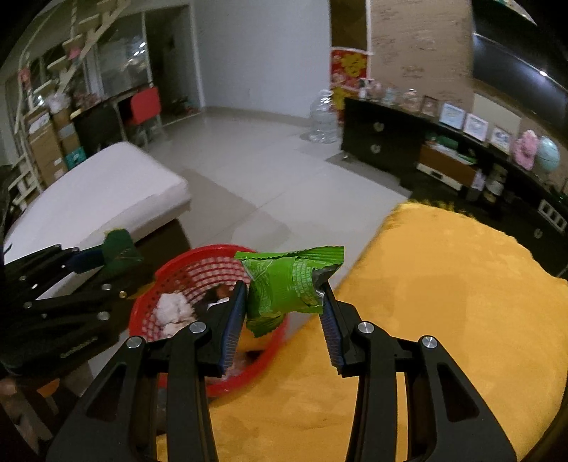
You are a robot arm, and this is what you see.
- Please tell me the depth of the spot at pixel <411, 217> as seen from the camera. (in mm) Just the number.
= 351
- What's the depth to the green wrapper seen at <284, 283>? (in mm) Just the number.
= 101
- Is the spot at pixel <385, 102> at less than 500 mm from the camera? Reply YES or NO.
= NO
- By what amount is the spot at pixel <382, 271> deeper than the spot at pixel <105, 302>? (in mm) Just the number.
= 180
